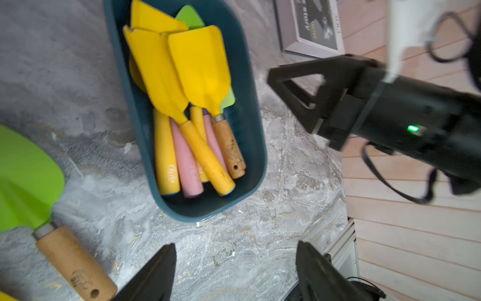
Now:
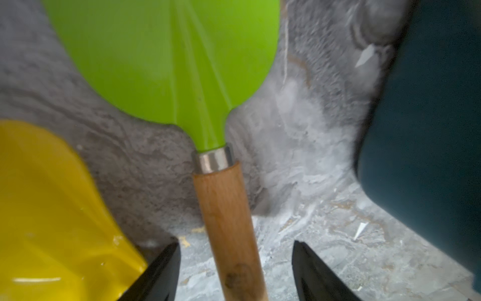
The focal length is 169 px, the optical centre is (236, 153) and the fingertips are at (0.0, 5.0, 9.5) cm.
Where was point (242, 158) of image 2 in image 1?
[76, 221]
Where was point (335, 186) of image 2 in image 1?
[156, 206]
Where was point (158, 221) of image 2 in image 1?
[29, 280]
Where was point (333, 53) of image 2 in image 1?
[106, 155]
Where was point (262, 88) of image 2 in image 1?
[69, 187]
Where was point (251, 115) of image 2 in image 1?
[70, 200]
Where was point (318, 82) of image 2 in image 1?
[105, 169]
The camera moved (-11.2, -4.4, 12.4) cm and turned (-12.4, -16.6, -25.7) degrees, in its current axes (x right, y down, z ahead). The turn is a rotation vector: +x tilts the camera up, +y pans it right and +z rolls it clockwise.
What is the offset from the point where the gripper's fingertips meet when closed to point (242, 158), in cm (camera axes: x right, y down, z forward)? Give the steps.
Same point in image 1: (76, 221)
Lens distortion: small
With the camera's turn undone = (76, 221) rotated by (12.4, 16.6, 25.7) degrees = (148, 124)
Shift in x = 148 - 242 = -94 px
Pixels from centre = 148 - 236 = -88 px
Depth = (focal length * move right - pixels from centre * move ahead) / shift = (169 * (-11.2) - (-88) * 12.4) / (-94) = (-1892.8 - (-1091.2)) / (-94) = -801.6 / (-94) = 8.5 cm
Right of the camera = (x - centre x) * depth / focal length = (242 - 236) * 8.5 / 169 = 0.3 cm
Down from the camera = (y - centre y) * depth / focal length = (158 - 153) * 8.5 / 169 = 0.3 cm
From the fingertips = (right, down, depth) - fingertips = (0.3, 0.3, 8.5) - (0.0, 5.0, 9.5) = (0.3, -4.7, -1.0) cm
If I closed now, would that point be between the fingertips? no
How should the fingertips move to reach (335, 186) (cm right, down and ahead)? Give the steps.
Same point in image 1: (156, 206)
Lens distortion: small
With the camera's turn undone = (156, 206) rotated by (12.4, 16.6, 25.7) degrees = (205, 141)
Shift in x = 205 - 335 = -130 px
Pixels from centre = 205 - 236 = -31 px
Depth = (focal length * move right - pixels from centre * move ahead) / shift = (169 * (-11.2) - (-31) * 12.4) / (-130) = (-1892.8 - (-384.4)) / (-130) = -1508.4 / (-130) = 11.6 cm
Right of the camera ≈ 6.8 cm
Down from the camera ≈ 2.1 cm
From the fingertips = (right, down, depth) - fingertips = (6.8, 2.1, 11.6) - (0.0, 5.0, 9.5) = (6.8, -2.9, 2.1) cm
If I closed now, would that point be between the fingertips? no
